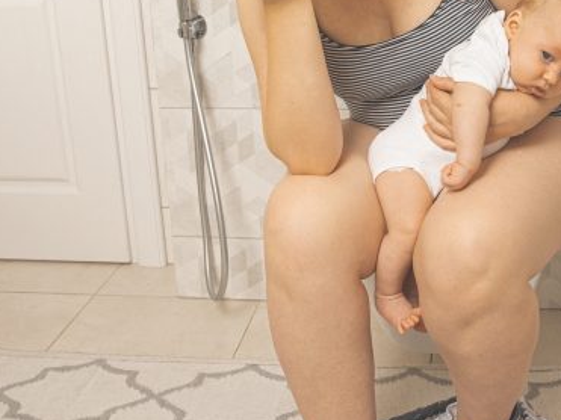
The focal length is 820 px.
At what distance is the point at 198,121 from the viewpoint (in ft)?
5.48

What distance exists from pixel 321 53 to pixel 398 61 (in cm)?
15

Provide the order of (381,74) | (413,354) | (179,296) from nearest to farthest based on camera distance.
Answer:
(381,74), (413,354), (179,296)

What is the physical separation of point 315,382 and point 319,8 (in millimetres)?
530

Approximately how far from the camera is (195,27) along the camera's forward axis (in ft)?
5.41

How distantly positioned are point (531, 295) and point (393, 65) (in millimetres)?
384

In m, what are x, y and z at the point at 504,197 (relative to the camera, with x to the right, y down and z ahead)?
(0.28, -0.02, 1.02)

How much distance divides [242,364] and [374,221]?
2.09 ft

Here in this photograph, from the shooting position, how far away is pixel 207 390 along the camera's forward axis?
1.57 m

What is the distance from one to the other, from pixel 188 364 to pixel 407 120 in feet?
2.45

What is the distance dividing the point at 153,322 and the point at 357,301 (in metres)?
0.84

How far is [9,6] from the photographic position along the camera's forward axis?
1909 mm

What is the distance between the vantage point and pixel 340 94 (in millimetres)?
1317

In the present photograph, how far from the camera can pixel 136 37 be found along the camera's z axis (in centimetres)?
186

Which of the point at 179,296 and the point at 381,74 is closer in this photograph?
the point at 381,74

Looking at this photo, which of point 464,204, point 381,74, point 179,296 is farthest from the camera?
point 179,296

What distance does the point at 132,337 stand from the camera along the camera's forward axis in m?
1.78

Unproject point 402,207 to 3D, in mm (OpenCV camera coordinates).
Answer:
(163, -3, 1090)

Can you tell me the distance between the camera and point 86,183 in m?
2.04

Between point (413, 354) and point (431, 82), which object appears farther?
point (413, 354)

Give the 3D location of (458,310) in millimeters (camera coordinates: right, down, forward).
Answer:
(218, 123, 1004)

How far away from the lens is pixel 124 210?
6.73ft

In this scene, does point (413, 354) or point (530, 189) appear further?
point (413, 354)
